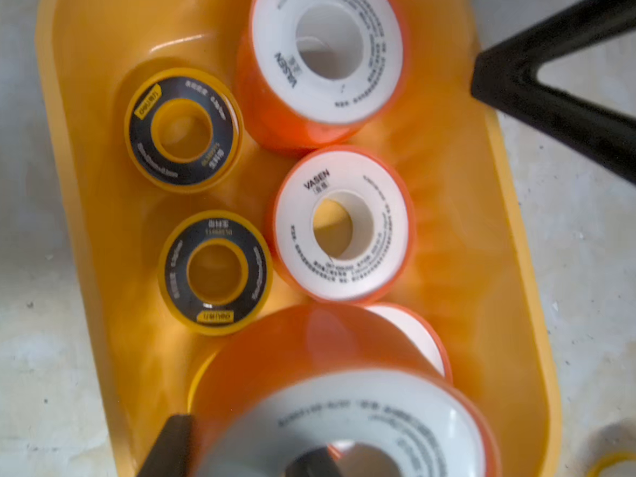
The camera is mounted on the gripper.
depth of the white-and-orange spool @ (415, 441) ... 3.1 inches.
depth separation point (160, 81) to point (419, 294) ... 1.8 inches.
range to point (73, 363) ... 6.3 inches.
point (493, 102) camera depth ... 5.4 inches.
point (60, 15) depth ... 4.4 inches.
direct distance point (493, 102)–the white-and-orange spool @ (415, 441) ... 4.2 inches.
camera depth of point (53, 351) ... 6.2 inches.
